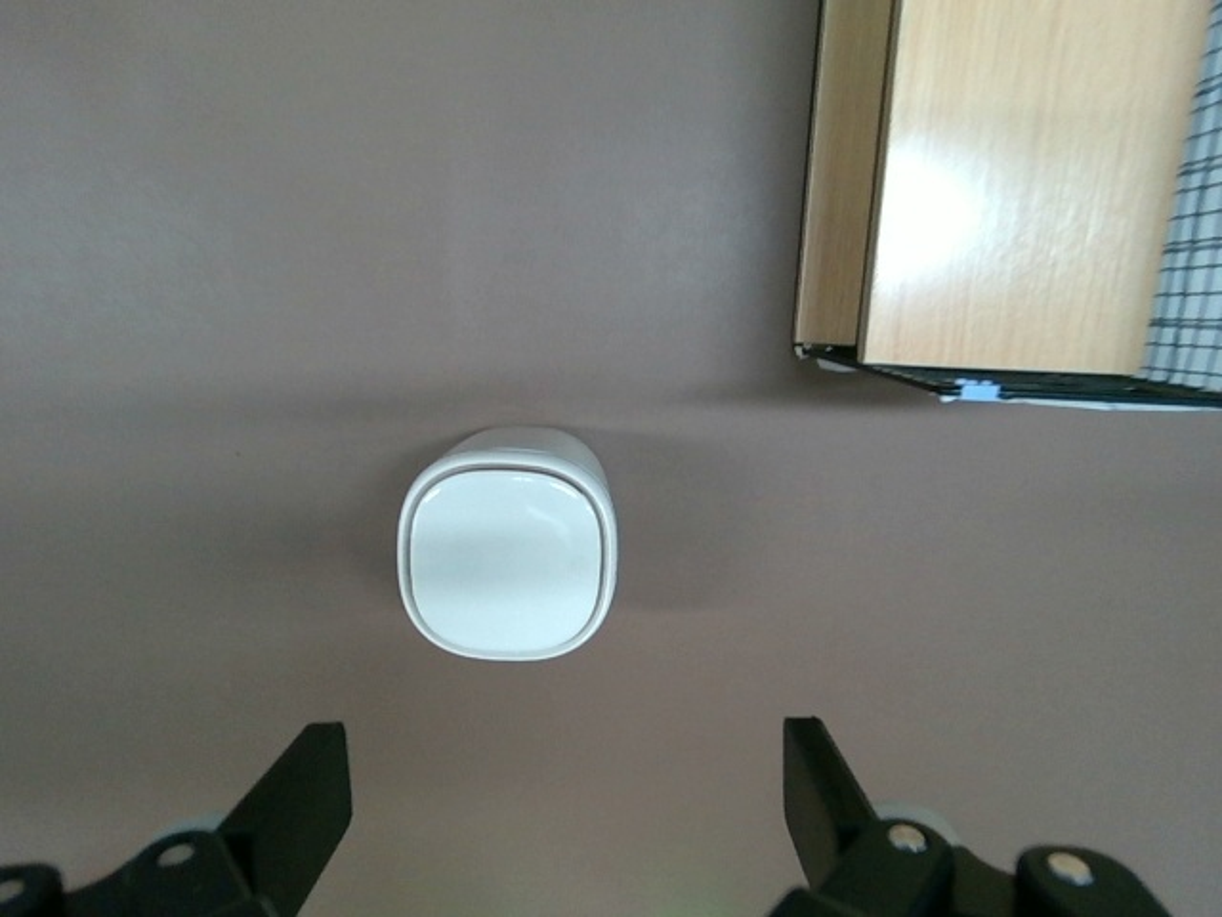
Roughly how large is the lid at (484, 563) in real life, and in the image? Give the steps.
Physical size: about 11.9 cm
Opposite edges: (407, 563), (604, 563)
Size in the image = 604 - 407 = 197 px
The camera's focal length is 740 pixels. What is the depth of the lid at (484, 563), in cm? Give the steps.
Distance from the camera = focal length * physical size / size in the image = 740 * 11.9 / 197 = 44.7 cm
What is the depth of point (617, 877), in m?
0.66
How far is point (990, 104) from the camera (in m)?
0.37
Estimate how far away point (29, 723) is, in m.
0.61
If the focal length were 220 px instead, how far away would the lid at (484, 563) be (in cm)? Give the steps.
Distance from the camera = focal length * physical size / size in the image = 220 * 11.9 / 197 = 13.3 cm
